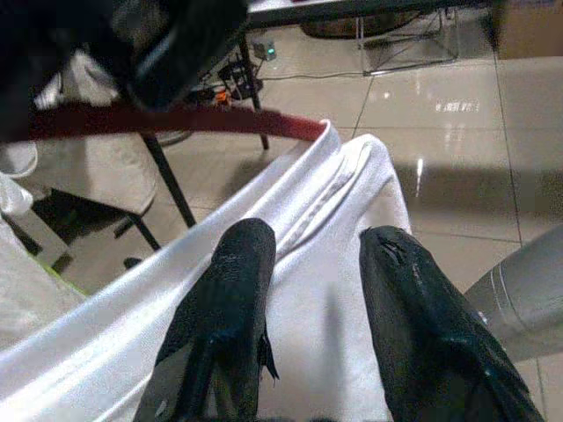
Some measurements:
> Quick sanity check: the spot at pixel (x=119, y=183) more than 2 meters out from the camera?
nope
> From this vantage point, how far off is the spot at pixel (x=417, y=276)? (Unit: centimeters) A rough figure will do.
I'd say 7 centimeters.
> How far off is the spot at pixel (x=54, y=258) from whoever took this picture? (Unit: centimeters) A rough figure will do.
Maybe 99 centimeters.
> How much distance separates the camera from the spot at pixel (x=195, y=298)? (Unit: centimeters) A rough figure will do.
Somewhere near 7 centimeters.
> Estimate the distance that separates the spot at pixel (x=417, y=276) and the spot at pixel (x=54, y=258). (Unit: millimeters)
Roughly 1146 millimeters in a straight line.
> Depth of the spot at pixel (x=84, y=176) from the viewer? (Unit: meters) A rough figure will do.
Depth: 0.73 meters.
